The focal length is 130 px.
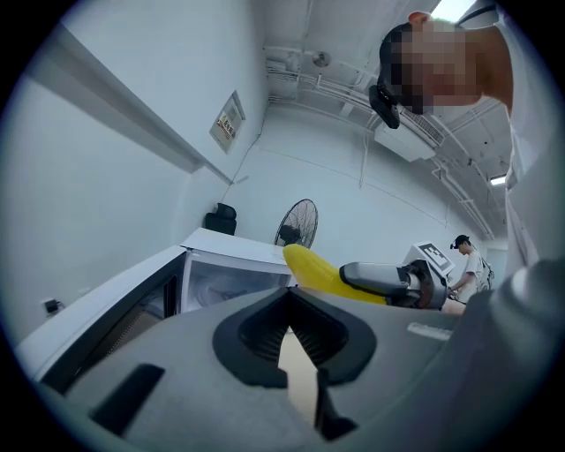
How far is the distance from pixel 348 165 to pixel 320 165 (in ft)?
1.497

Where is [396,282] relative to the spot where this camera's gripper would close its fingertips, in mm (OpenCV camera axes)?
(110, 11, 1)

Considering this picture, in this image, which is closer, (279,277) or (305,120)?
(279,277)

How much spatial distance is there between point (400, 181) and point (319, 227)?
180.1 cm

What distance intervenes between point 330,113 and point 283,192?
5.204 feet

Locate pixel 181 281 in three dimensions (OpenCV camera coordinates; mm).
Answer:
(-234, 131, 238)

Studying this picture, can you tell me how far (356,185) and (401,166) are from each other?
1.177m

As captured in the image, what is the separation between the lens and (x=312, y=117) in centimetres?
186.1

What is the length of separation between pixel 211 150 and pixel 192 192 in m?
0.422

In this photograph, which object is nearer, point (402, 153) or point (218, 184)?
point (218, 184)

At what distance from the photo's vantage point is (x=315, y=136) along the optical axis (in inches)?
73.86

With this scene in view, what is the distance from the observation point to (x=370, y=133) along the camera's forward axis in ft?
6.137

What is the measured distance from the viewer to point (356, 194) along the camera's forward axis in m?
1.887

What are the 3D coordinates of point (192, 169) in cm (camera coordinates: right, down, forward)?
(-88.6, -49.9, 106.7)

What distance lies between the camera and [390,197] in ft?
6.275

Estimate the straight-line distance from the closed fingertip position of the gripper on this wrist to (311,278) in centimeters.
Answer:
4.6

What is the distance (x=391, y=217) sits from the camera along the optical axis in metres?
1.904

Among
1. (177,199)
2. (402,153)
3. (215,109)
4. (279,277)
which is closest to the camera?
(279,277)

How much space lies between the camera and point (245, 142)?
162.0 cm

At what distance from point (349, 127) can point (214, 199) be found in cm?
239.3

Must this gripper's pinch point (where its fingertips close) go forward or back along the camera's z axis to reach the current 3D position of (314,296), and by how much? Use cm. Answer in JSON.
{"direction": "back", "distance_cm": 1.9}

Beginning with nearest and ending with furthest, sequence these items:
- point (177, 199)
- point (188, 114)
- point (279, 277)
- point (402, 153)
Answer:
point (279, 277), point (188, 114), point (177, 199), point (402, 153)

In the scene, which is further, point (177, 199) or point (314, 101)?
point (314, 101)

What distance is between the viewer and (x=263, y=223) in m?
1.819

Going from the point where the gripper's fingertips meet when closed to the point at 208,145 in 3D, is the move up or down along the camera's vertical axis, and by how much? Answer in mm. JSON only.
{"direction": "up", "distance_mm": 734}

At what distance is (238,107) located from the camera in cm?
116.2

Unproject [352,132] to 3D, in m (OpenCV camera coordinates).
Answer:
(1.133, -1.534, 1.889)
